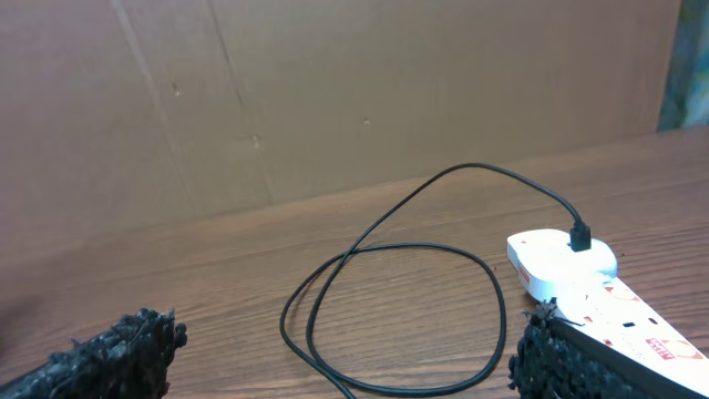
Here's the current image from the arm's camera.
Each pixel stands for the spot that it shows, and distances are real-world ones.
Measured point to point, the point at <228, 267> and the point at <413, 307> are 26.8 cm apart.
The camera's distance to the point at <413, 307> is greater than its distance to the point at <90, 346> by 28.6 cm.
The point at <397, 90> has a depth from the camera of 58.1 cm.
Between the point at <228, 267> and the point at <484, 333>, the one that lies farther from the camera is the point at <228, 267>.
